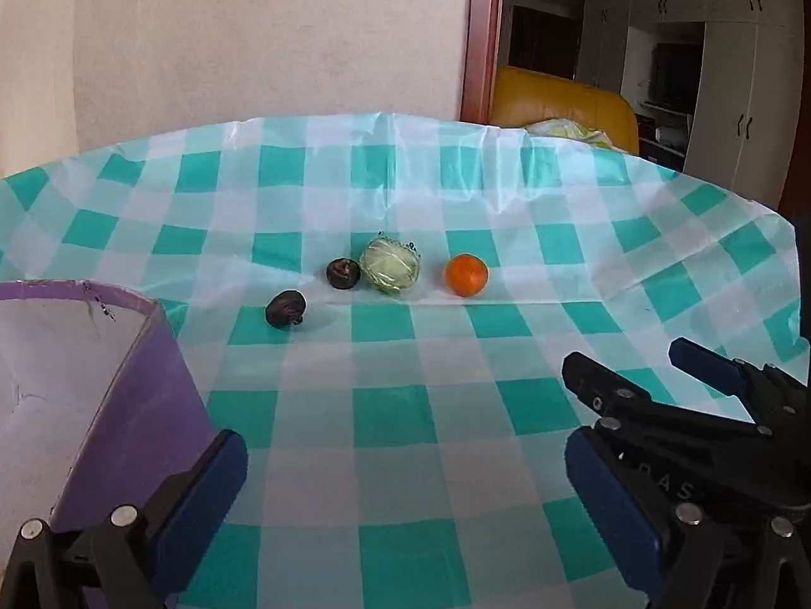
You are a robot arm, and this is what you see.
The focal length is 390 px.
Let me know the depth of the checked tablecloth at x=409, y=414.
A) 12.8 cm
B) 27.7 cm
B
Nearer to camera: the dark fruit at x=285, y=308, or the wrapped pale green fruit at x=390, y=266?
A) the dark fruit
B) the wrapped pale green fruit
A
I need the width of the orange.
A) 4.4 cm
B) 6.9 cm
A
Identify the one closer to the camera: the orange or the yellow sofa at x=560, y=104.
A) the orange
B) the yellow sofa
A
